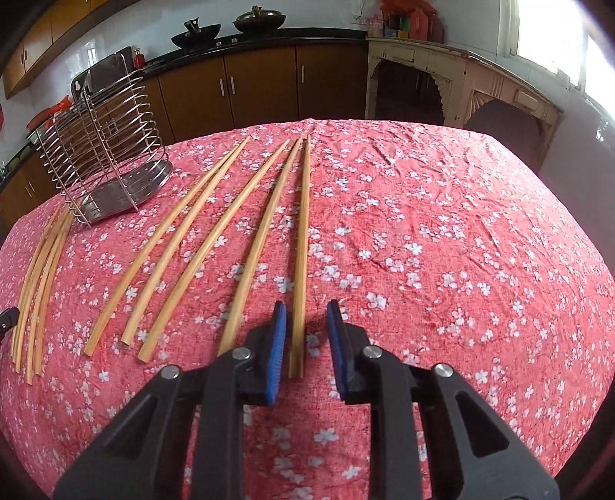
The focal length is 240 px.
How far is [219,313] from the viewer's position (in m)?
0.130

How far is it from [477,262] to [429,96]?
4.927 feet

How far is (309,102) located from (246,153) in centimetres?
117.5

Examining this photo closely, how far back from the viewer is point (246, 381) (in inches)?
2.70

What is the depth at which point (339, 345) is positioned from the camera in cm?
8.5

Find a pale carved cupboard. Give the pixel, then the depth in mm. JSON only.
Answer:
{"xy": [441, 84], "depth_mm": 533}

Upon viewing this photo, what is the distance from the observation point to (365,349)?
7.9cm

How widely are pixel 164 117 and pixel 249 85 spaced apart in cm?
52.0

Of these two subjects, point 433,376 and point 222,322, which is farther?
point 222,322

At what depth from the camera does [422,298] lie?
0.133 meters

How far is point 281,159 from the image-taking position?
23.9 cm

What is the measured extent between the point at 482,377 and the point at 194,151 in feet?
1.199

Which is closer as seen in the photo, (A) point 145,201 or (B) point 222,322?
(B) point 222,322

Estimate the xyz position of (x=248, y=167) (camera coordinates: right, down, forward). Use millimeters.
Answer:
(-60, -86, 230)

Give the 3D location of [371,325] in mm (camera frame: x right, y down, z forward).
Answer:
(36, 42, 124)

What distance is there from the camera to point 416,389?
0.209 ft

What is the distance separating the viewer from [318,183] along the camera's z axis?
0.685 ft

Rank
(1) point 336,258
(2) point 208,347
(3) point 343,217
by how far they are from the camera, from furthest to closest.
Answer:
(3) point 343,217 > (1) point 336,258 > (2) point 208,347
